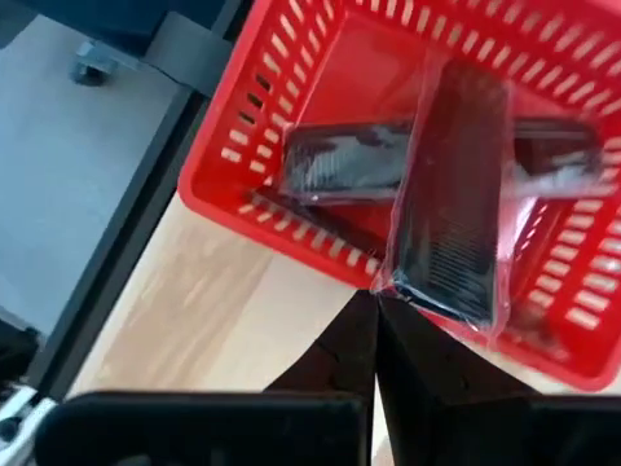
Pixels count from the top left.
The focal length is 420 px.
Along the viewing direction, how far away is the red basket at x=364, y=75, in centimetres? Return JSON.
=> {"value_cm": 18.3}
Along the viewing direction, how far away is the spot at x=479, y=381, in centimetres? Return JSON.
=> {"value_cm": 5.9}
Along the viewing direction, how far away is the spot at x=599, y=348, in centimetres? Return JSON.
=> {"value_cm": 12.9}
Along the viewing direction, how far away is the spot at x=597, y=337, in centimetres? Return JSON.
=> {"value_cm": 13.2}
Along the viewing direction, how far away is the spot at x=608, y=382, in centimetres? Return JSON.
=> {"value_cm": 12.5}
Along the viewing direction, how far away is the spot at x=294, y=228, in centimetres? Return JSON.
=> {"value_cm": 15.0}
